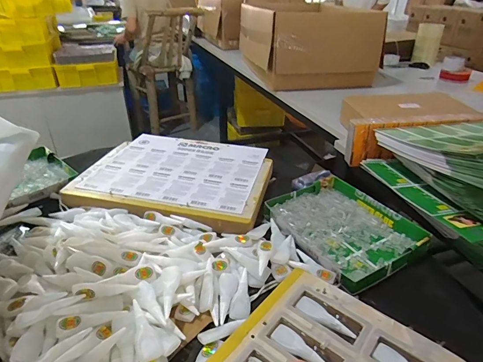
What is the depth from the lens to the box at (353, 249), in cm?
68.6
